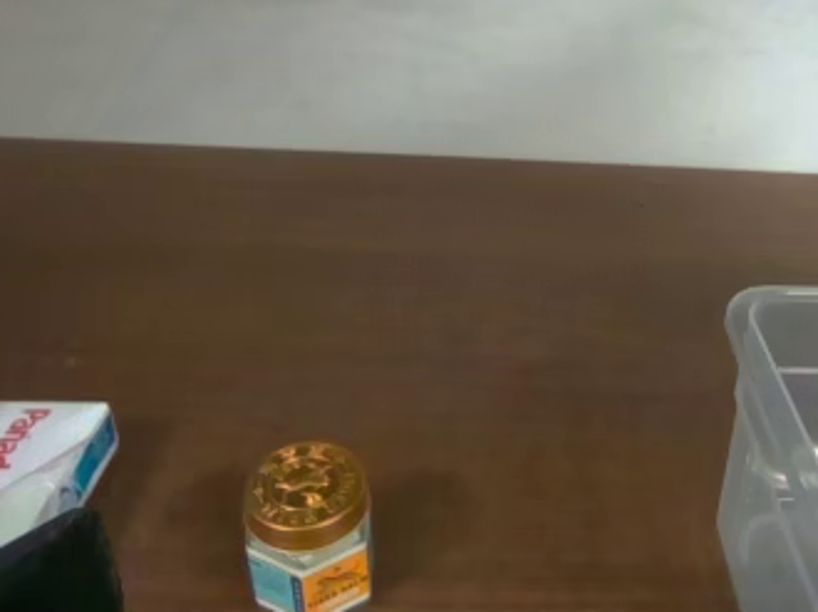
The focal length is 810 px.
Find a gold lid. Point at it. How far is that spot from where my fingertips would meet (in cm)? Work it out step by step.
Where the fingertips would meet: pixel (508, 549), depth: about 9.5 cm
Gold lid: pixel (308, 481), depth: about 26.2 cm
Ahead = object depth - fingertip depth = 26.2 - 9.5 = 16.7 cm
Right of the fingertips: about -6.7 cm
Down from the fingertips: about 3.7 cm
Distance = sqrt(ahead^2 + right^2 + down^2) = sqrt(16.7^2 + (-6.7)^2 + 3.7^2) = 18.4 cm
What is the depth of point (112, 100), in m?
0.617
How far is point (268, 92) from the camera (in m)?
0.612
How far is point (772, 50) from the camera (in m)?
0.589
